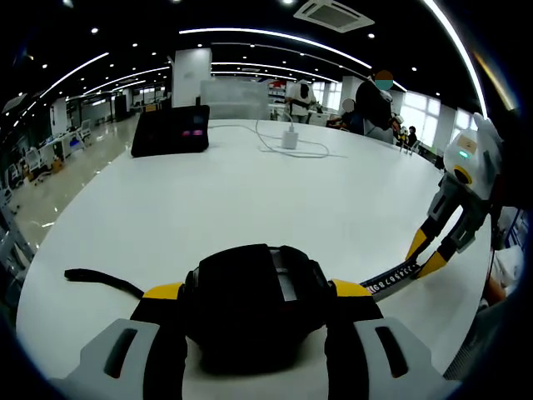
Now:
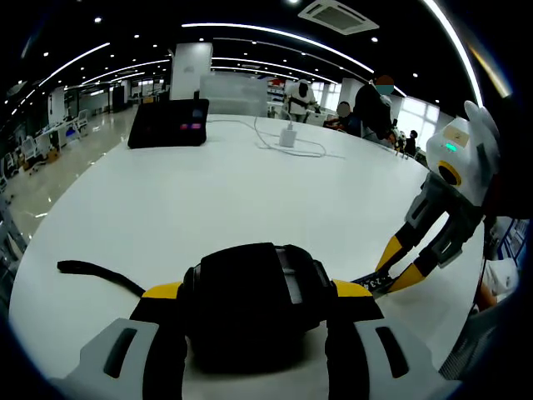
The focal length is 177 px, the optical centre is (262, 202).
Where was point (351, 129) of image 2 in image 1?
[354, 127]
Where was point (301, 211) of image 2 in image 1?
[305, 212]
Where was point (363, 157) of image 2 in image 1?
[367, 155]
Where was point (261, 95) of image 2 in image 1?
[262, 98]
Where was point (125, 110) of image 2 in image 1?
[128, 118]
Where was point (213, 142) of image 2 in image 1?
[216, 147]
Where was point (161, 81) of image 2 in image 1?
[163, 88]
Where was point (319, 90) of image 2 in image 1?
[320, 90]
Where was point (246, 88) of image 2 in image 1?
[246, 92]
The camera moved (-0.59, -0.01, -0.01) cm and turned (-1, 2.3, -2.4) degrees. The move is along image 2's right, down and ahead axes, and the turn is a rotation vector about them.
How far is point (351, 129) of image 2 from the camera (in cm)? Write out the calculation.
In image 1: (354, 127)
Lens distortion: too large to triangulate
Depth by eye ≈ 137.0 cm
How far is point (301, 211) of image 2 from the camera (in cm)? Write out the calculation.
In image 1: (305, 212)
Lens distortion: small
Corrected for the turn = (305, 212) rotated by (1, -2.3, 2.4) degrees = (297, 210)
Disparity in x = 297 − 301 = -4 px, too small to triangulate
Depth by eye ≈ 26.2 cm
